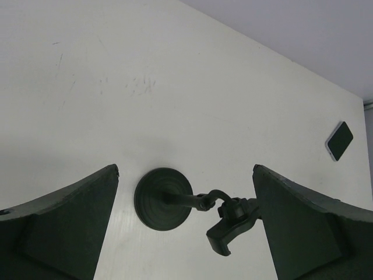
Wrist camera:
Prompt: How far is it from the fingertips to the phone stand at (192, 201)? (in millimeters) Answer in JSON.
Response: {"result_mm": 176}

